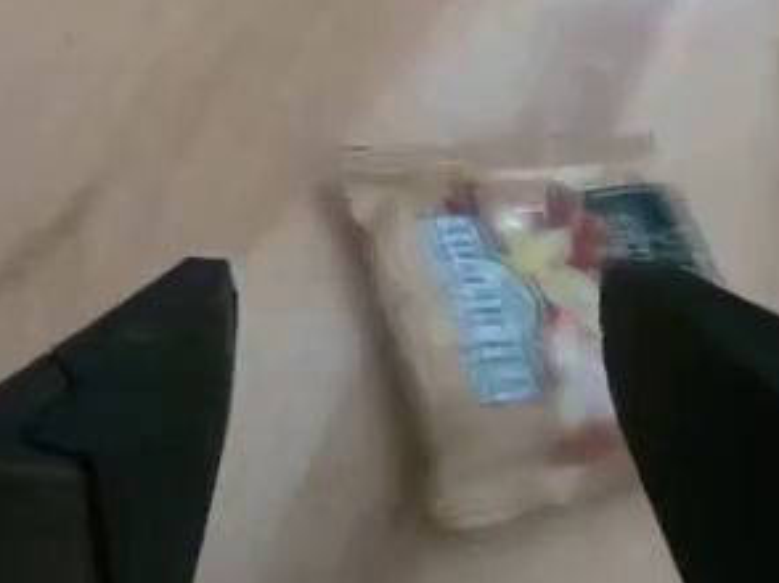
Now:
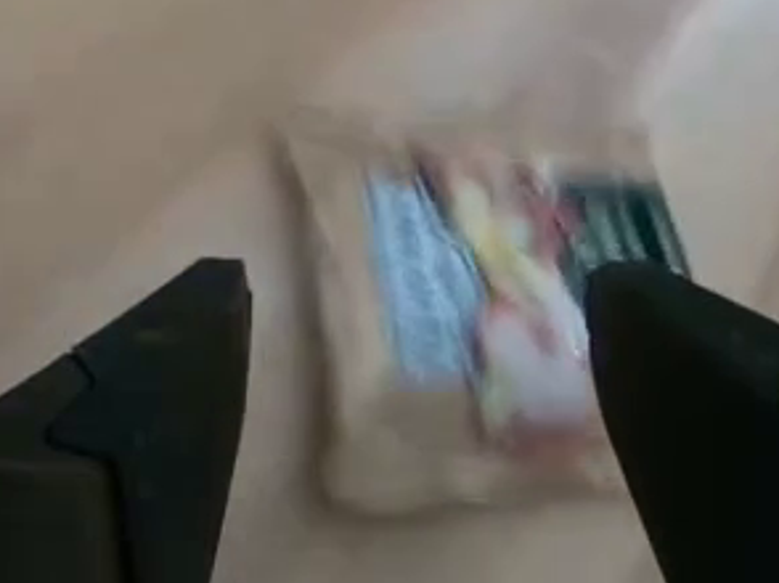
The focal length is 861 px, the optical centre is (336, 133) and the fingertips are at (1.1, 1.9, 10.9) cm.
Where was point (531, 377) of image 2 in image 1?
[593, 382]
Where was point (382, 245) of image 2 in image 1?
[443, 273]
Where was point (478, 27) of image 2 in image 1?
[486, 52]
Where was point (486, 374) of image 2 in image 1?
[555, 386]
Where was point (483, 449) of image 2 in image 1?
[562, 456]
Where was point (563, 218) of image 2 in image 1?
[593, 229]
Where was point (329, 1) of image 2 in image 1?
[350, 40]
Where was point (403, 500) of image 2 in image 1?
[497, 513]
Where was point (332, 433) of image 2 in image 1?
[426, 455]
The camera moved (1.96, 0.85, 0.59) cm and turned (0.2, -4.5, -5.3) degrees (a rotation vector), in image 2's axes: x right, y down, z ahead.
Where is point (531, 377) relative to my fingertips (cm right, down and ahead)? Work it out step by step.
In image 1: (593, 382)
Lens distortion: small
Corrected for the turn = (593, 382) rotated by (-0.2, 4.5, 5.3) degrees = (644, 418)
Parallax in x = 644 - 531 = 113 px
Pixels from centre = 644 - 336 = 308 px
Depth = (focal length × move right - pixels from centre × move ahead) / parallax = (861 × 1.96 - 308 × 0.59) / 113 = (1687.56 - 181.72) / 113 = 1505.84 / 113 = 13.3 cm
Right of the camera = (x - centre x) × depth / focal length = (531 - 336) × 13.3 / 861 = 3.0 cm
Down from the camera = (y - centre y) × depth / focal length = (377 - 133) × 13.3 / 861 = 3.8 cm
Offset = (right, down, depth) - fingertips = (3.0, 3.8, 13.3) - (1.1, 1.9, 10.9) = (1.9, 1.9, 2.4) cm
Between the fingers? no
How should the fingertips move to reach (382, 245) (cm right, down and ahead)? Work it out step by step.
In image 1: (443, 273)
Lens distortion: small
Corrected for the turn = (443, 273) rotated by (-0.2, 4.5, 5.3) degrees = (499, 290)
Parallax in x = 499 - 382 = 117 px
Pixels from centre = 499 - 336 = 163 px
Depth = (focal length × move right - pixels from centre × move ahead) / parallax = (861 × 1.96 - 163 × 0.59) / 117 = (1687.56 - 96.17) / 117 = 1591.39 / 117 = 13.6 cm
Right of the camera = (x - centre x) × depth / focal length = (382 - 336) × 13.6 / 861 = 0.7 cm
Down from the camera = (y - centre y) × depth / focal length = (245 - 133) × 13.6 / 861 = 1.8 cm
Offset = (right, down, depth) - fingertips = (0.7, 1.8, 13.6) - (1.1, 1.9, 10.9) = (-0.4, -0.1, 2.7) cm
Between the fingers? no
